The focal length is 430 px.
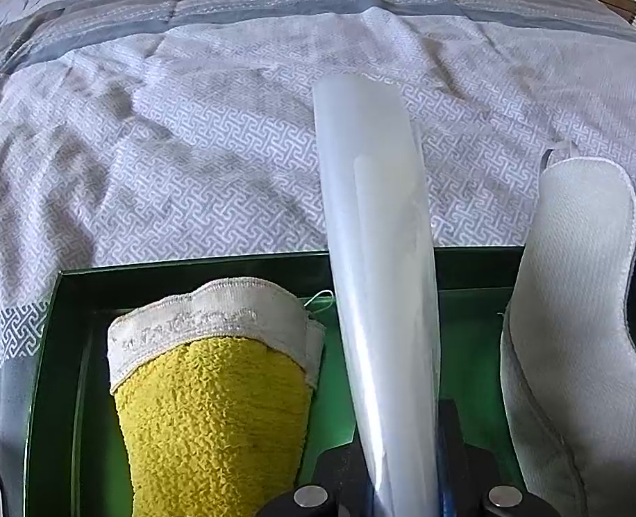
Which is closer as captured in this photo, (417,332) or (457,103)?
(417,332)

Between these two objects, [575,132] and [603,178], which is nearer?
[603,178]

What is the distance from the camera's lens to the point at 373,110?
0.121 metres

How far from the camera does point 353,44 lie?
0.330 meters

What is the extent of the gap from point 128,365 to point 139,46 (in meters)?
0.340

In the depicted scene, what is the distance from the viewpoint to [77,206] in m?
0.229

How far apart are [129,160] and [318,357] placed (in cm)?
18.1

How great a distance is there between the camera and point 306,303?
185mm

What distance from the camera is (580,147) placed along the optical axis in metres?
0.261

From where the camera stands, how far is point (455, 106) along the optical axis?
0.270m

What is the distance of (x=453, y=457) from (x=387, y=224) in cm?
5.8

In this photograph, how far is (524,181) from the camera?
234mm

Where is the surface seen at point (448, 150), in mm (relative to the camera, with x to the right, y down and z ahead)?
(76, -66, 243)

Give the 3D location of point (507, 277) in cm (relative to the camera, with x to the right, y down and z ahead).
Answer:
(8.8, 0.8, 18.5)

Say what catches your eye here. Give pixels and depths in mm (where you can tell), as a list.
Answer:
- bed (124, 116): 280 mm
- green tray (55, 394): 150 mm
- clear plastic bag (381, 283)

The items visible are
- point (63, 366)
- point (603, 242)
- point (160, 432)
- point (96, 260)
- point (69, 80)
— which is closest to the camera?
point (160, 432)

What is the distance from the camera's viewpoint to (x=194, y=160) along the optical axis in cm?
24.4

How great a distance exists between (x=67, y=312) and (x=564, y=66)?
0.441 metres
